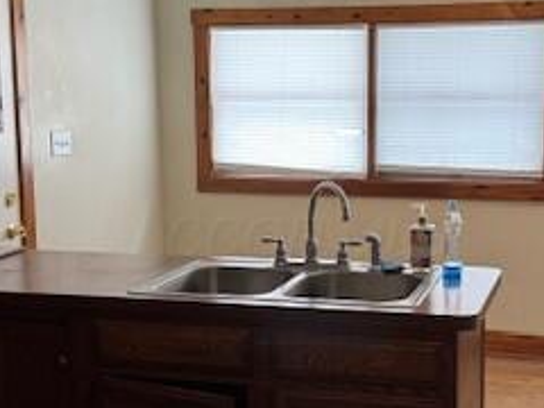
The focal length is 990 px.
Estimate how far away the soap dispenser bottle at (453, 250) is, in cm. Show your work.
Edge pixels: (452, 200), (452, 288)
Real size ~ 25.7 cm
Apparent size = 288 - 200 = 88 px
Depth = focal length * real size / apparent size = 990 * 25.7 / 88 = 289.1 cm
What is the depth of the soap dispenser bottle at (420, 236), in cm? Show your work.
Edge pixels: (422, 203), (422, 269)
Real size ~ 19.0 cm
Apparent size = 269 - 203 = 66 px
Depth = focal length * real size / apparent size = 990 * 19.0 / 66 = 285.0 cm
